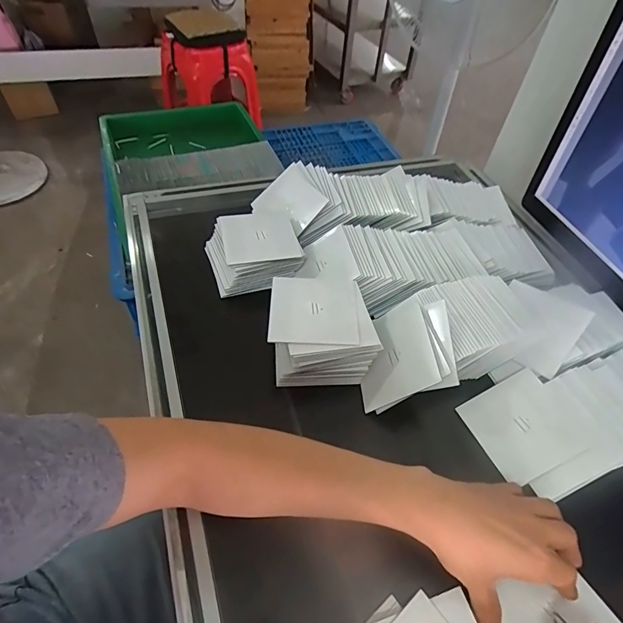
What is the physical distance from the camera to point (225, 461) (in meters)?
0.287

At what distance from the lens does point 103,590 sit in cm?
42.7

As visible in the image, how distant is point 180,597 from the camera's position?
0.996 ft

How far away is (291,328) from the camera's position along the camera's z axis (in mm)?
402

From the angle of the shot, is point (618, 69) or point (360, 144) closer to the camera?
point (618, 69)

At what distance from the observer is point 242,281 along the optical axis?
48.4 cm

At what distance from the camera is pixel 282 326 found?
0.403m

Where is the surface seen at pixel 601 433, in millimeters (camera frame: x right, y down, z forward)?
(279, 117, 387)

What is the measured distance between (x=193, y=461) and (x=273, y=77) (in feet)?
8.672

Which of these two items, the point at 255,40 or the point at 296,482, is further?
the point at 255,40

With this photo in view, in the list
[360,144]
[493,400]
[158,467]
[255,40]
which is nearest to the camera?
[158,467]

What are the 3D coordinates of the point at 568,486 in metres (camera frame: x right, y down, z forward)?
(0.237, 0.161, 0.371)

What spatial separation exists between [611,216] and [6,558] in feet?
2.128

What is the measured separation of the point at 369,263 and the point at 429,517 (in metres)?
0.280

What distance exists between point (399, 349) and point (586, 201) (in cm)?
34.7

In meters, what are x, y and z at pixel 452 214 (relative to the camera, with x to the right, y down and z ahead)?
(0.202, -0.139, 0.577)

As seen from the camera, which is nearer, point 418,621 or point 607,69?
point 418,621

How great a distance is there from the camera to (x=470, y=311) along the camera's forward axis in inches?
17.20

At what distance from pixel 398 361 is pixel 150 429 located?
237 millimetres

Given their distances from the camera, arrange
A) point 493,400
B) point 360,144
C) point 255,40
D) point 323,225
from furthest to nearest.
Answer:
point 255,40, point 360,144, point 323,225, point 493,400

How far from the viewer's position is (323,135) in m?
1.269

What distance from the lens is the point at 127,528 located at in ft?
1.512

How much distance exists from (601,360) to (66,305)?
1.483 metres
